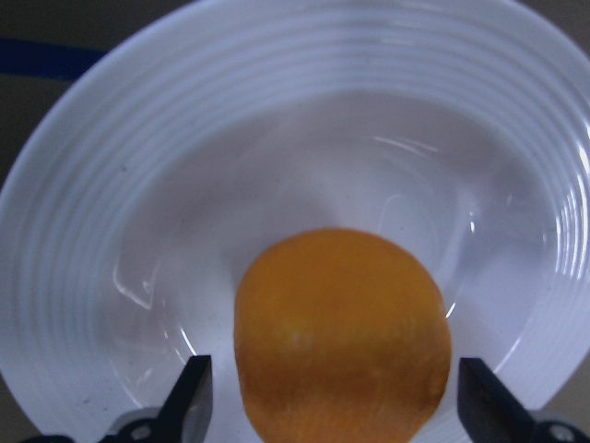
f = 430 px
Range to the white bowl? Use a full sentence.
The estimated depth of the white bowl from the camera is 0.140 m.

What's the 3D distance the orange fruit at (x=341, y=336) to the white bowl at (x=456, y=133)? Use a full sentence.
The segment joining the orange fruit at (x=341, y=336) and the white bowl at (x=456, y=133) has a length of 0.075 m.

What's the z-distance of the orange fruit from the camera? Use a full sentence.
Along the camera's viewing axis, the orange fruit is 0.124 m out.

